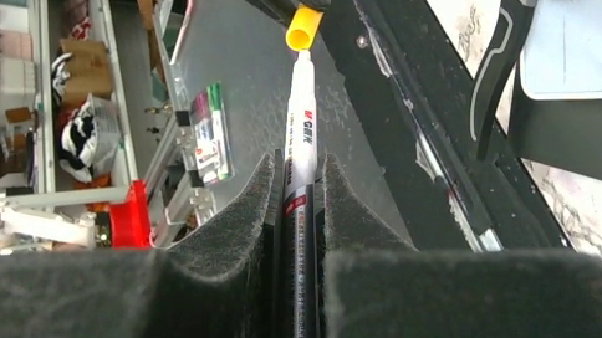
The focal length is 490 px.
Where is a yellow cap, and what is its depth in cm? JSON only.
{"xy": [301, 34], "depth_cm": 20.8}
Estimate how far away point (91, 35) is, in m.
2.515
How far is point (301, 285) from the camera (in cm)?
9.9
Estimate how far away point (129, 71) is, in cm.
251.8
